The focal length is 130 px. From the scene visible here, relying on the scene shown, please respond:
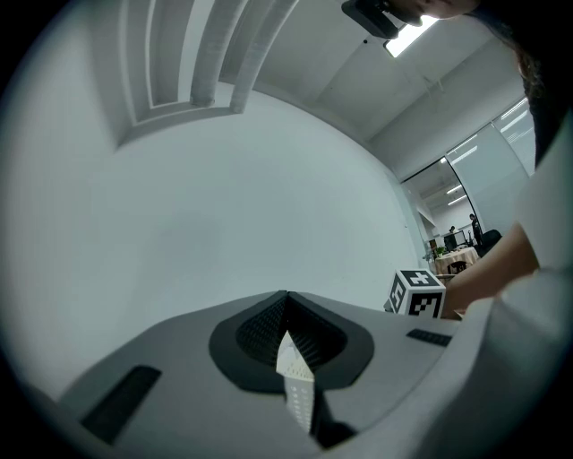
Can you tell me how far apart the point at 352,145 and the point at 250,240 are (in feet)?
5.10

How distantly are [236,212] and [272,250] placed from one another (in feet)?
0.60

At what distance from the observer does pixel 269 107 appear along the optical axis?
0.83 metres

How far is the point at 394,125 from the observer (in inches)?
77.16

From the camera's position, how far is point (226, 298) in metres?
0.34

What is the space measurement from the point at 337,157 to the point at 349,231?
65.4 cm

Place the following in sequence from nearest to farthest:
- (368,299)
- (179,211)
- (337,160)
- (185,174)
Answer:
(179,211) → (185,174) → (368,299) → (337,160)

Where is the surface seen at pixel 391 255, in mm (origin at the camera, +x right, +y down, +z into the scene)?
(790, 220, 853)

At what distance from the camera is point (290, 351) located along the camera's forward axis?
32.6cm

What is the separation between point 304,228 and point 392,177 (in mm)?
2192

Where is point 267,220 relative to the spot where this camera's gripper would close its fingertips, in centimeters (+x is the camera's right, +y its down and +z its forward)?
(-7.9, -7.5, 38.1)

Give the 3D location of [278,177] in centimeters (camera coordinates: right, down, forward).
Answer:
(-3.5, -22.8, 59.6)

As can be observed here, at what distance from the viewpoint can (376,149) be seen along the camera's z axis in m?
2.44

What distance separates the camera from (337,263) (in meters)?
0.58

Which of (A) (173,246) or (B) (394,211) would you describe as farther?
(B) (394,211)

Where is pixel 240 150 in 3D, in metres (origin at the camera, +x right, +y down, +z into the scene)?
(-0.211, -0.352, 0.554)

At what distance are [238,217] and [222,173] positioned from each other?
7.69 inches

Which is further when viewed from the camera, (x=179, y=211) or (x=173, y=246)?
(x=179, y=211)

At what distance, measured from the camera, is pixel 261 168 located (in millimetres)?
568

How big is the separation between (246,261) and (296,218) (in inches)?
10.53

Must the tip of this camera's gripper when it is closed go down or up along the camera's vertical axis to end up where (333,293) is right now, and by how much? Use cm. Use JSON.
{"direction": "down", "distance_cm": 22.4}

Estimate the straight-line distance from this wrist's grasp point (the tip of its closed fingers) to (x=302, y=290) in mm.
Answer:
389

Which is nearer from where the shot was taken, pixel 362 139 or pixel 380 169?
pixel 380 169

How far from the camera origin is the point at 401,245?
1.02 metres

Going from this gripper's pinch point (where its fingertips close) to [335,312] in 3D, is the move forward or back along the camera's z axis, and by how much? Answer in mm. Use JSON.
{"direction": "back", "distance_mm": 44}

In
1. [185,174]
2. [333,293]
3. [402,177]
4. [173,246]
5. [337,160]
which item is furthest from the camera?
[402,177]

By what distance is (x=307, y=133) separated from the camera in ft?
2.97
